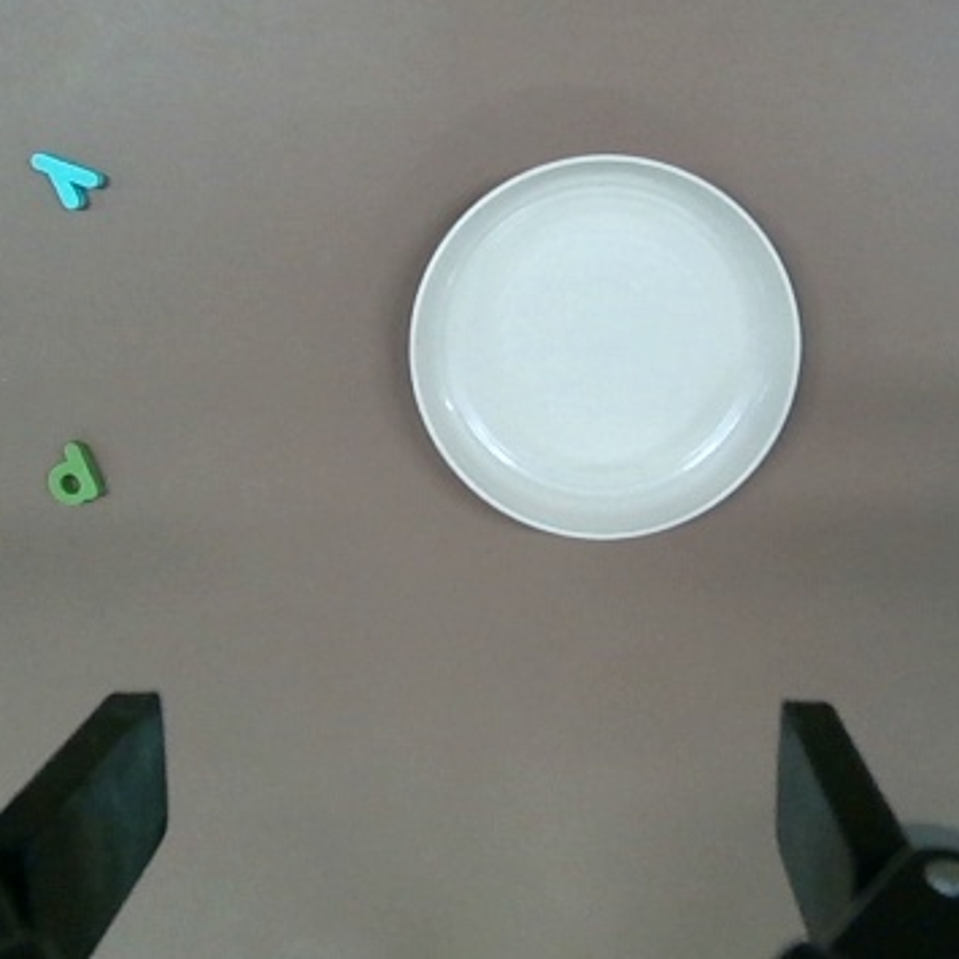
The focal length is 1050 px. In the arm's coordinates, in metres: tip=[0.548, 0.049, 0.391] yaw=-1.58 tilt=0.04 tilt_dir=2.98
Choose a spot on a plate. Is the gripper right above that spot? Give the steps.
Plate: pixel (606, 322)
Spot straight below the gripper: (525, 343)
Error right in the picture ~ 0.042 m
Error up in the picture ~ 0.010 m
Picture right, in the arm's axes = (cos(yaw), sin(yaw)) = (cos(-1.58), sin(-1.58)) = (-0.009, -1.000)
Picture up, in the arm's axes = (-sin(yaw), cos(yaw)) = (1.000, -0.009)
Move = error right * picture right + error up * picture up = 0.042 * (-0.009, -1.000) + 0.010 * (1.000, -0.009) = (0.010, -0.042) m
New position = tip + move = (0.548, 0.049) + (0.010, -0.042) = (0.558, 0.007) m
Distance to move = sqrt(0.010**2 + (-0.042)**2) = 0.043 m
Lined up (within 0.02 m)? 0.043 >= 0.02, so no
